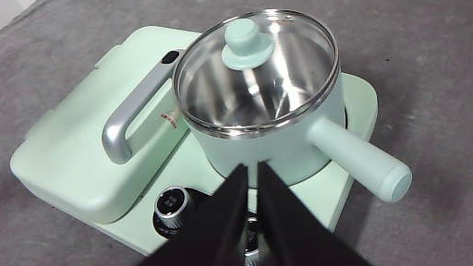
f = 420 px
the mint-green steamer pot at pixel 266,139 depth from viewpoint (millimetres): 338
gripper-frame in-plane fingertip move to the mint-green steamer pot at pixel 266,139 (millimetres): right: 13 and down: 97
